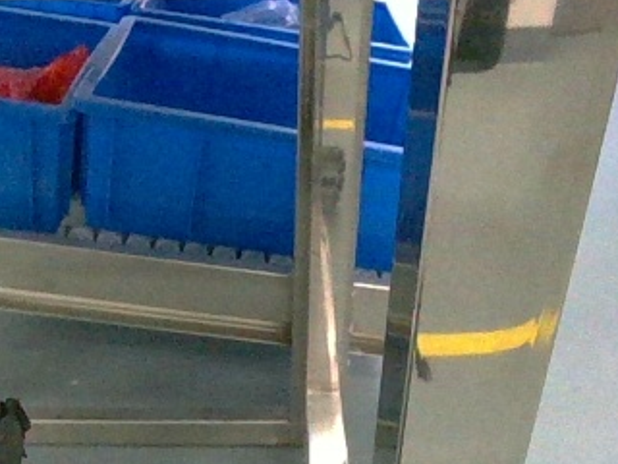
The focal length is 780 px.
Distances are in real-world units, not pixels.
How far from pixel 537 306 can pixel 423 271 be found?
38 mm

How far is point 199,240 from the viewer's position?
3.119 ft

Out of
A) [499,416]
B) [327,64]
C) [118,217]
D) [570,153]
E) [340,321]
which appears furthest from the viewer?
[118,217]

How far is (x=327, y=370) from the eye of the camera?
2.754 feet

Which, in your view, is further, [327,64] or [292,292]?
[292,292]

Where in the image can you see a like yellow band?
[476,337]

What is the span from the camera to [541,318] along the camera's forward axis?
21.2cm

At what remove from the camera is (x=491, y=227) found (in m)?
0.181

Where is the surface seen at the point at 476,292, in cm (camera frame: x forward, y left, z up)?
(19.3, -4.1, -1.5)

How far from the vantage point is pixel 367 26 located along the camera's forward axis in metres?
0.706

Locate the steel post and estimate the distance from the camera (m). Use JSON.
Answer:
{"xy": [497, 116], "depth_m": 0.169}

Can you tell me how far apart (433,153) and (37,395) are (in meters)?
1.031

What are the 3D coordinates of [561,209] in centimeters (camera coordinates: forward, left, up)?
(19.1, -6.0, 0.5)

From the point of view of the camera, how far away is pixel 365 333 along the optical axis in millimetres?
945

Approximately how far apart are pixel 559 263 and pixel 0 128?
30.56 inches

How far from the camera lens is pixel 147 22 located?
44.21 inches

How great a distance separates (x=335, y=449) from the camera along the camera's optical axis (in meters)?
0.788

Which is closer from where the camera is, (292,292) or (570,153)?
(570,153)

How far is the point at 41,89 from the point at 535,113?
0.972 metres
